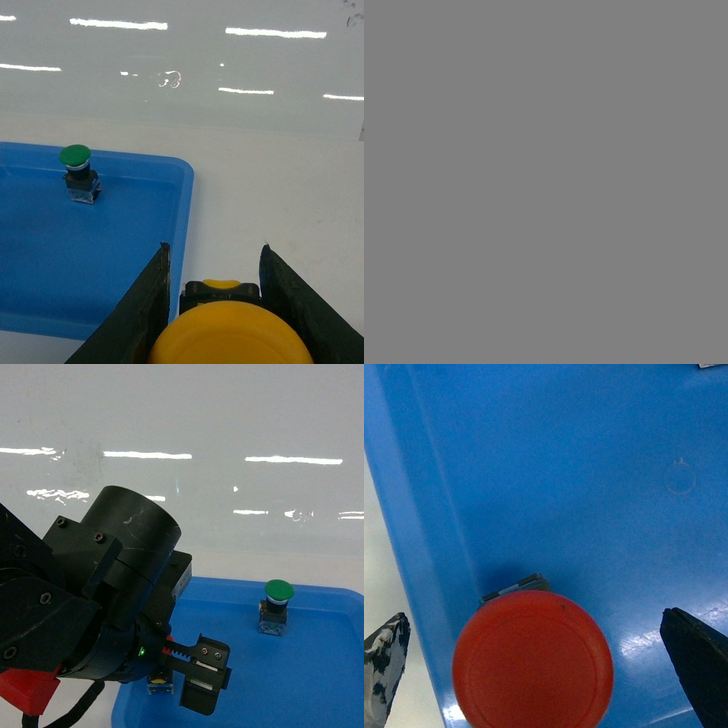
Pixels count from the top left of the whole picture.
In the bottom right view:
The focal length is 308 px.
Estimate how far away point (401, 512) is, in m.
0.13
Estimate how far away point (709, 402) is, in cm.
16.3
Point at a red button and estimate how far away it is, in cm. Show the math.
Pixel: (532, 660)
Edge pixels: (453, 659), (611, 659)
Apparent span = 611 − 453 = 158 px
True span ≈ 4.0 cm
Depth = focal length × true span / apparent span = 308 × 4.0 / 158 = 7.8 cm
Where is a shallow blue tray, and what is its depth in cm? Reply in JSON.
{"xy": [564, 456], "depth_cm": 15.7}
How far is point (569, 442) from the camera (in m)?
0.16
